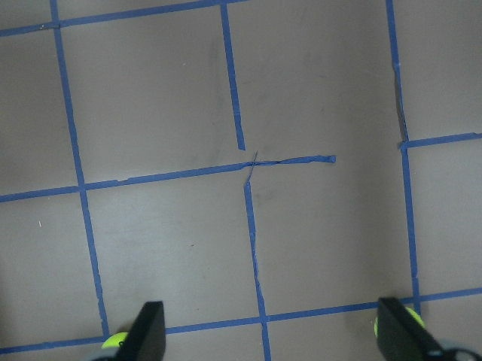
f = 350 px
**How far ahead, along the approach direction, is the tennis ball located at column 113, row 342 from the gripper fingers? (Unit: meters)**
Approx. 0.319 meters

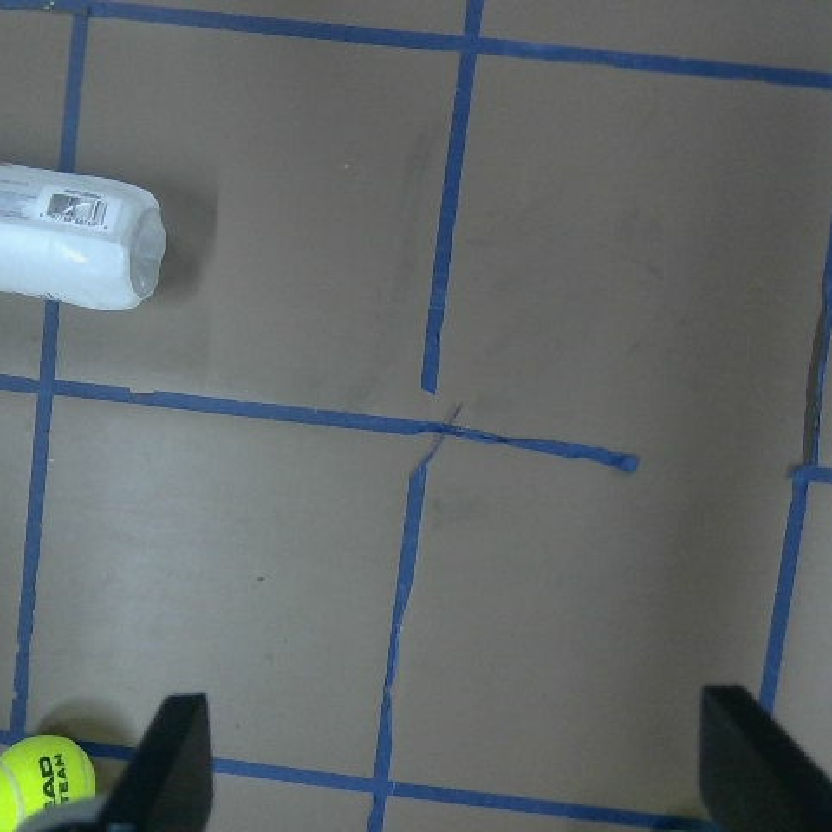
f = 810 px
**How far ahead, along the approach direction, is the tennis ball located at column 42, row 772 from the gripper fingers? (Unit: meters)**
Approx. 0.304 meters

